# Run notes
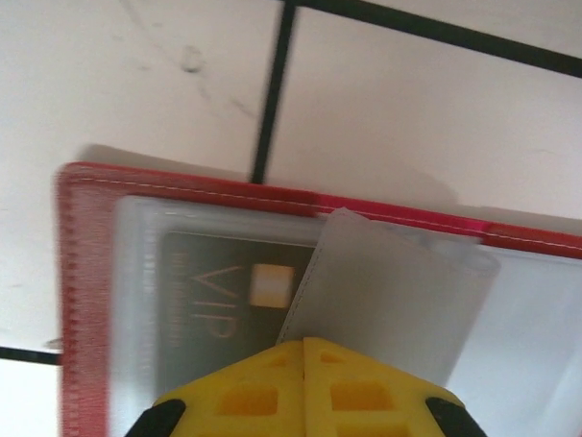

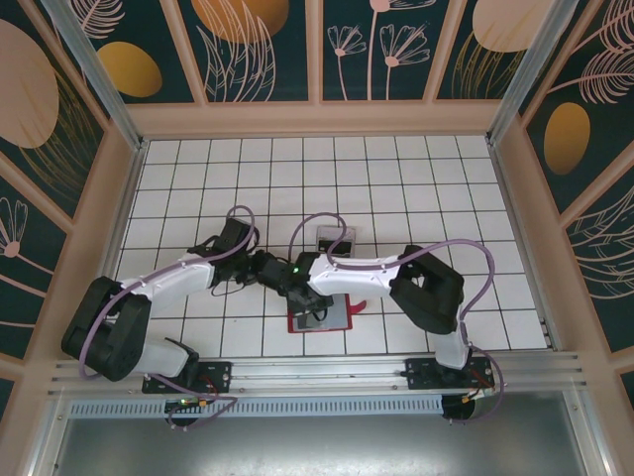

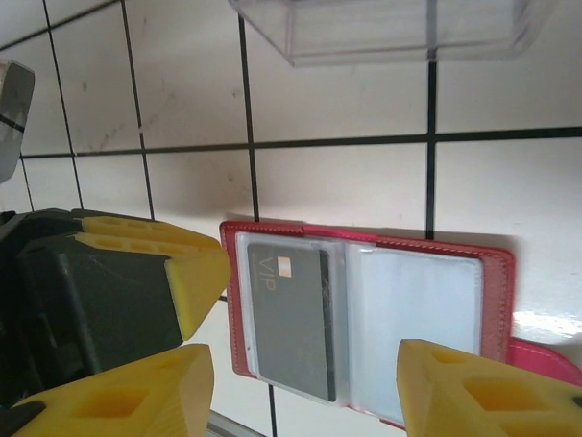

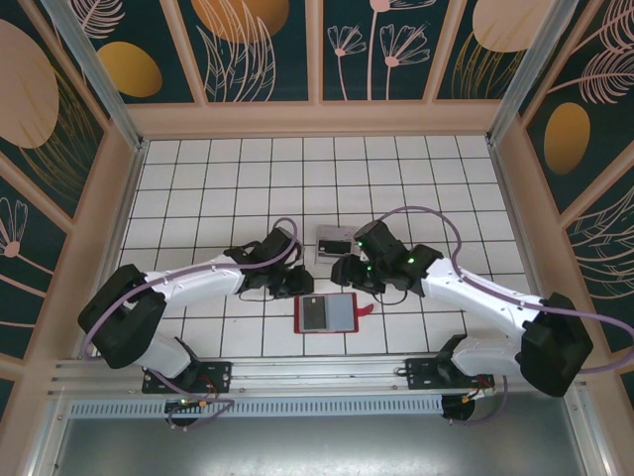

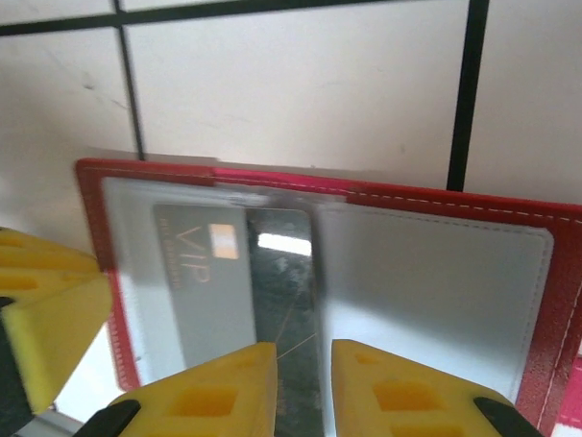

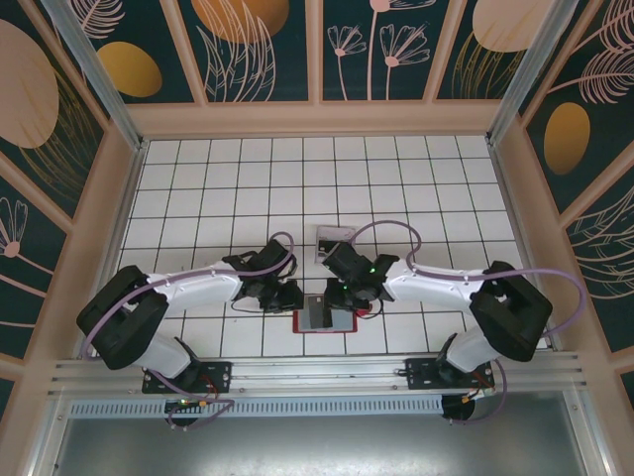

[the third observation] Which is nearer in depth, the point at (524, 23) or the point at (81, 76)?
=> The point at (524, 23)
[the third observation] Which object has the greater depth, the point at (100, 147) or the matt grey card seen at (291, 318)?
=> The point at (100, 147)
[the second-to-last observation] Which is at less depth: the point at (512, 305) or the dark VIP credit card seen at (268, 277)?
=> The point at (512, 305)
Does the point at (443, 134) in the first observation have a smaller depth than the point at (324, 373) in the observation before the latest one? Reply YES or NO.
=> YES
